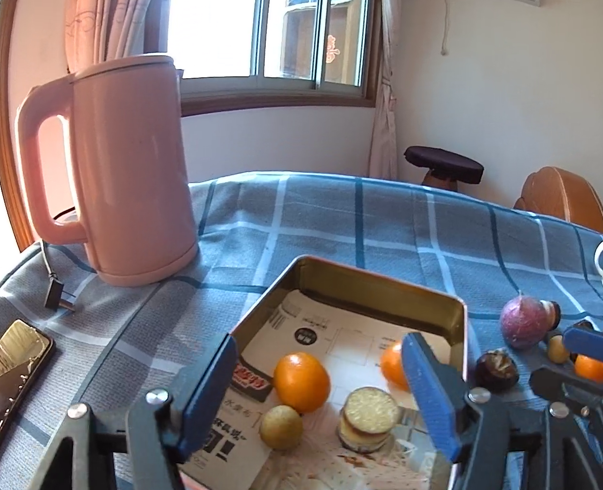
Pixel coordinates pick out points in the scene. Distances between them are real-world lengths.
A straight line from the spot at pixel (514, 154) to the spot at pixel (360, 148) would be 1307 mm long.
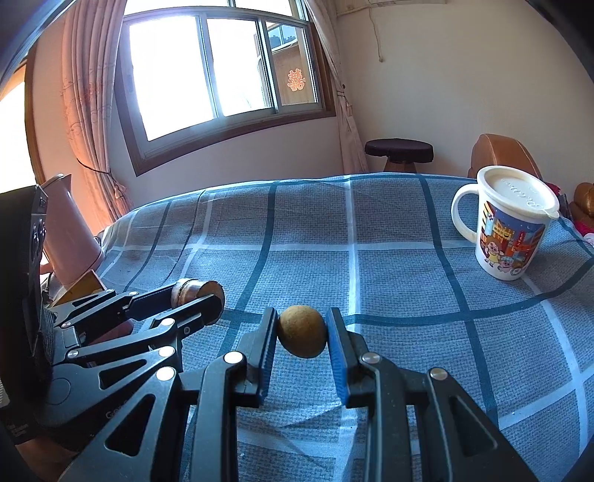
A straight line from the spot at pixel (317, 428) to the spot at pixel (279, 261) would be 184 mm long.
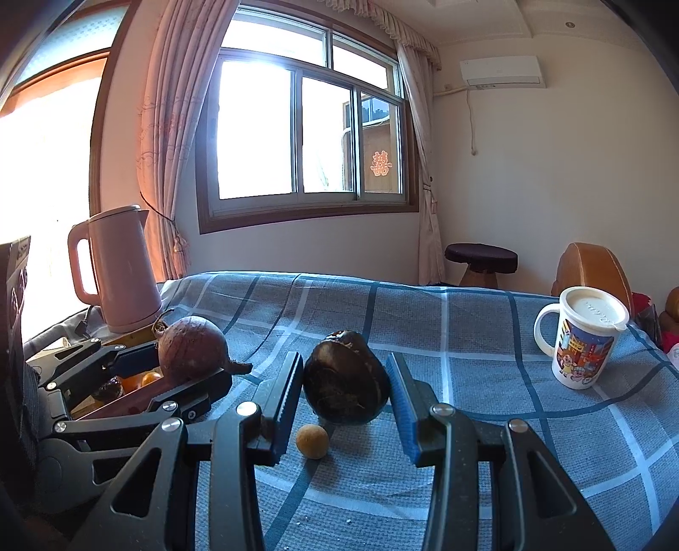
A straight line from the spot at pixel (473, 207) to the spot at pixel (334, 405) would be 2483 mm long.
